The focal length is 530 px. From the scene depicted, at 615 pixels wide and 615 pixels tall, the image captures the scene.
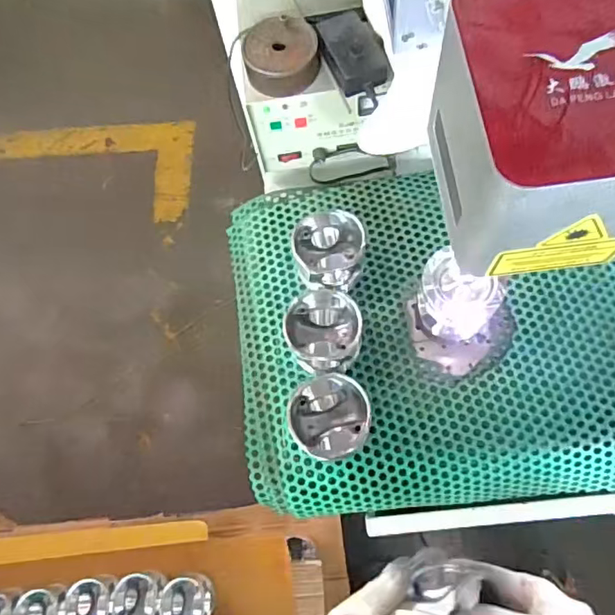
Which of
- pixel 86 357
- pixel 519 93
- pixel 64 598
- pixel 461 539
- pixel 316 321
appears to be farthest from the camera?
pixel 86 357

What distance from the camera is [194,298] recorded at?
146.6 centimetres

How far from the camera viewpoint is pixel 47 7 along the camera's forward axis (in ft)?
6.07

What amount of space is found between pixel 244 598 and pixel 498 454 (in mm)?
598

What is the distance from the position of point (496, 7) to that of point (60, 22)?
2101mm

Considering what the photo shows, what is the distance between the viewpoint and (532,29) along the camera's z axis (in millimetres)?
238

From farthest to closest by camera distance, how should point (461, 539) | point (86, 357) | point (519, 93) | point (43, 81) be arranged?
point (43, 81), point (86, 357), point (461, 539), point (519, 93)

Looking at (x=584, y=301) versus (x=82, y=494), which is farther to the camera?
(x=82, y=494)

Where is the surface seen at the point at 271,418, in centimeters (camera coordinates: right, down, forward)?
(-3.9, 12.0, 58.0)

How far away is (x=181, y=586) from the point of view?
0.91 metres

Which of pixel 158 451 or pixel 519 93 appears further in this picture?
pixel 158 451

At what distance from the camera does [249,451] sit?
57.6 centimetres

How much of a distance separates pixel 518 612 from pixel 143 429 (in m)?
1.10

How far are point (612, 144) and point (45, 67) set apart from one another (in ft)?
7.13

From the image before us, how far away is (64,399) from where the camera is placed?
1.41 meters

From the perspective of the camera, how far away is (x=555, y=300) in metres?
0.60

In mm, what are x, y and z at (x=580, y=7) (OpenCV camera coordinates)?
(127, -139, 239)

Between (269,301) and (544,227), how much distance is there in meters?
0.41

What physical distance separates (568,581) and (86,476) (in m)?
1.11

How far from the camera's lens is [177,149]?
5.227ft

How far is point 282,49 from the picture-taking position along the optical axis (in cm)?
54.6

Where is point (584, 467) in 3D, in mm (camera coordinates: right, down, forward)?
(287, 166, 557)

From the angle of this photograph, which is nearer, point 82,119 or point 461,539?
point 461,539
